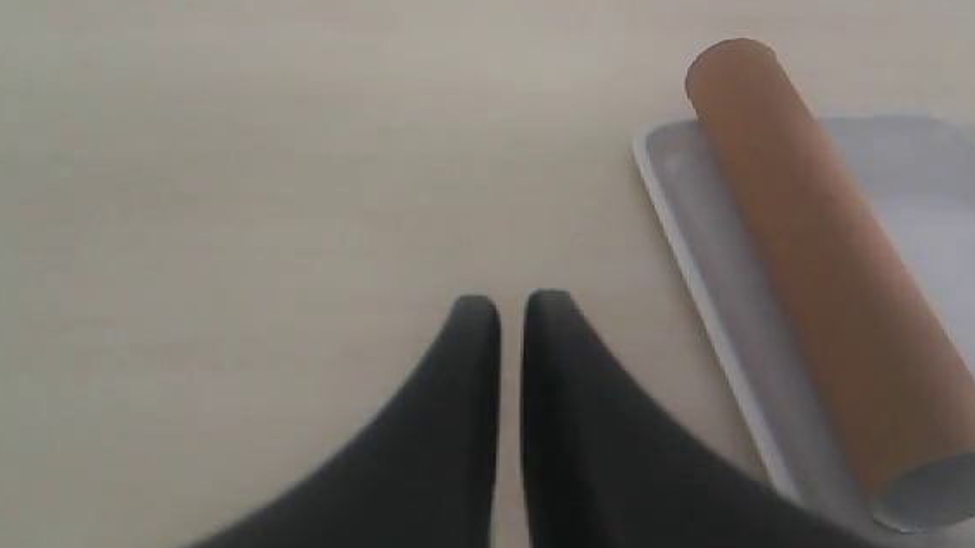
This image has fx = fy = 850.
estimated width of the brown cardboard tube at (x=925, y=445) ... 4.7cm
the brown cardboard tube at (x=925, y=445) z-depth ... 26.7cm
